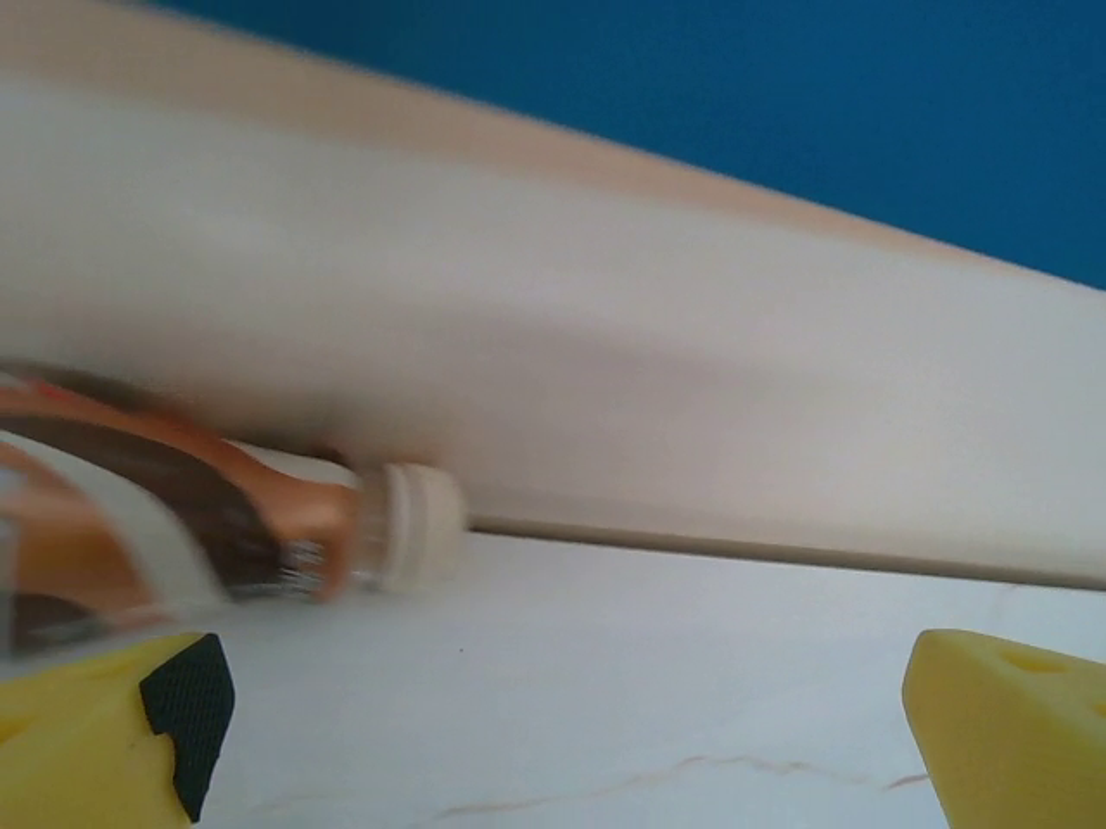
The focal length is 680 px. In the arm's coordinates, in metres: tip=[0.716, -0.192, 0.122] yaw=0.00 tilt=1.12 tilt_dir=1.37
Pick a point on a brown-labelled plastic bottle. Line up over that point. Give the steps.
Brown-labelled plastic bottle: at (144, 518)
Where the gripper would land: (426, 770)
Offset right in the picture ≈ -0.068 m
Offset up in the picture ≈ 0.035 m
Picture right, in the arm's axes = (cos(yaw), sin(yaw)) = (cos(0.00), sin(0.00)) = (1.000, 0.000)
Picture up, in the arm's axes = (-sin(yaw), cos(yaw)) = (0.000, 1.000)
Move = offset right × picture right + offset up × picture up = -0.068 × (1.000, 0.000) + 0.035 × (0.000, 1.000) = (-0.068, 0.035) m
Goal = tip + move = (0.716, -0.192) + (-0.068, 0.035) = (0.648, -0.157) m
Length of the move = √((-0.068)² + 0.035²) = 0.076 m
Lined up already (within 0.02 m)? 0.076 ≥ 0.02, so no
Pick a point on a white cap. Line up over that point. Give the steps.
White cap: at (427, 522)
Where the gripper would land: (426, 770)
Offset right in the picture ≈ -0.009 m
Offset up in the picture ≈ 0.056 m
Picture right, in the arm's axes = (cos(yaw), sin(yaw)) = (cos(0.00), sin(0.00)) = (1.000, 0.000)
Picture up, in the arm's axes = (-sin(yaw), cos(yaw)) = (0.000, 1.000)
Move = offset right × picture right + offset up × picture up = -0.009 × (1.000, 0.000) + 0.056 × (0.000, 1.000) = (-0.009, 0.056) m
Goal = tip + move = (0.716, -0.192) + (-0.009, 0.056) = (0.707, -0.136) m
Length of the move = √((-0.009)² + 0.056²) = 0.057 m
Lined up already (within 0.02 m)? 0.057 ≥ 0.02, so no
